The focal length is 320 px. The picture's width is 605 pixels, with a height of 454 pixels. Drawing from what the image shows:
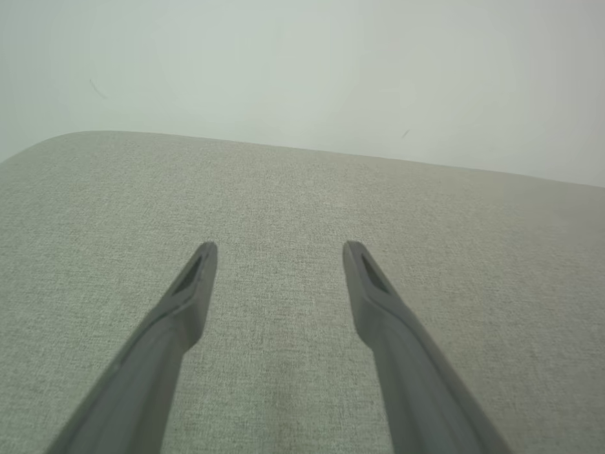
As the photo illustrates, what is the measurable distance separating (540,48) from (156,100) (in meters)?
0.697

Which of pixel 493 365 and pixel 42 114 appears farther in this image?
pixel 42 114

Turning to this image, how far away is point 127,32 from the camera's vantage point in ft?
1.669

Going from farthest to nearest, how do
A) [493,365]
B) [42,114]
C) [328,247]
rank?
[42,114], [328,247], [493,365]

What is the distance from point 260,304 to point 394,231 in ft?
0.480

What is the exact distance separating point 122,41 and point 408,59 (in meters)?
0.496

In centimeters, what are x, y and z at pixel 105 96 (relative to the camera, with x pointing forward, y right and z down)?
(55.6, -36.6, -24.4)

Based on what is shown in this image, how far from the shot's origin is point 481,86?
607 mm

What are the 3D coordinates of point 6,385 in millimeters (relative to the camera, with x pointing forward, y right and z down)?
(143, -157, 84)

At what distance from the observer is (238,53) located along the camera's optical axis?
1.784ft

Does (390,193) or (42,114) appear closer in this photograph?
(390,193)

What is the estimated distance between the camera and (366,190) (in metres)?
0.350

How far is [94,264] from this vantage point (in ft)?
0.691

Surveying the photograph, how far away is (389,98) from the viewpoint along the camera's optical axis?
23.81 inches

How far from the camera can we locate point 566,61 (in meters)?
0.593

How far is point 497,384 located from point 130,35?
67.0 centimetres

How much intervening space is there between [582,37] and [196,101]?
0.699 metres

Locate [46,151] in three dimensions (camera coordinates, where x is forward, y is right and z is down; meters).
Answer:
(0.368, -0.325, -0.098)

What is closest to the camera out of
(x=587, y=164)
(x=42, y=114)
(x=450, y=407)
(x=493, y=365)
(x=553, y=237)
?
(x=450, y=407)

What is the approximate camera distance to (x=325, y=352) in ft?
0.612

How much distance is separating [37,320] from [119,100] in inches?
20.45

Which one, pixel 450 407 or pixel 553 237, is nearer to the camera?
pixel 450 407

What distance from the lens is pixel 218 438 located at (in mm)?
145
